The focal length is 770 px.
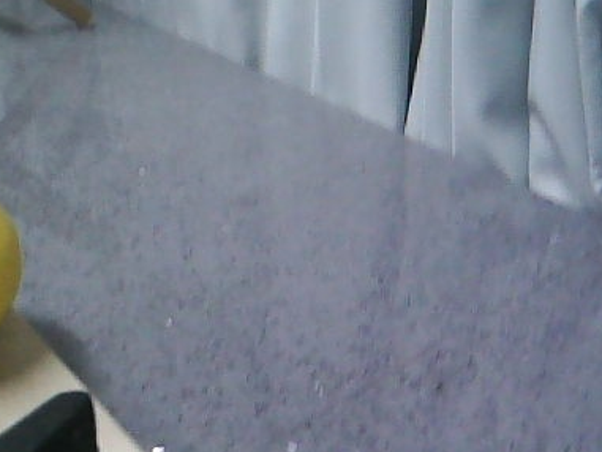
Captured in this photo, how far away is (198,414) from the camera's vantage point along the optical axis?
12.44 inches

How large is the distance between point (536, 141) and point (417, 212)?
0.339ft

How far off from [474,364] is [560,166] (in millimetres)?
204

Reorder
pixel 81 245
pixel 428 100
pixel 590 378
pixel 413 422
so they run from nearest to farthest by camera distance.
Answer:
pixel 413 422 → pixel 590 378 → pixel 81 245 → pixel 428 100

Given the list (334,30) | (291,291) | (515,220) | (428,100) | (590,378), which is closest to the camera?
(590,378)

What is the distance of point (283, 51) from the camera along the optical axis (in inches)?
27.51

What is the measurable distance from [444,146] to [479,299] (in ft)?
0.646

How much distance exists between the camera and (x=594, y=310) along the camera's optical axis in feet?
1.278

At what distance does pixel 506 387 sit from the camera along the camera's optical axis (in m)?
0.334

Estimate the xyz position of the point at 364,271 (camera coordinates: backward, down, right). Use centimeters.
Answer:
(-41.8, 2.4, 3.4)

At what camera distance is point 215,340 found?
361 mm

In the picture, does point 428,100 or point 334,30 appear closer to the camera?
point 428,100

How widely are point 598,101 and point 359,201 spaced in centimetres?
15.7

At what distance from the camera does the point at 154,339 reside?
361 millimetres

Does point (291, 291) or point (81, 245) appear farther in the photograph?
point (81, 245)

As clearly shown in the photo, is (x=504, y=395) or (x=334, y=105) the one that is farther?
(x=334, y=105)

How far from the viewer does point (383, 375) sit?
0.341 meters

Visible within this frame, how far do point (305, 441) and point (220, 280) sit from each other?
126 mm

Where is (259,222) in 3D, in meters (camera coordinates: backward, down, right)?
(-0.465, -0.002, -0.024)

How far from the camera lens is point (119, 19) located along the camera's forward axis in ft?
2.787

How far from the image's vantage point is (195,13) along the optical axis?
0.773 meters

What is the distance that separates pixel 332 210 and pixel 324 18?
218mm

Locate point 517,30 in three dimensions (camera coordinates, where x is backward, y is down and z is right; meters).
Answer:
(-0.498, -0.128, 0.142)
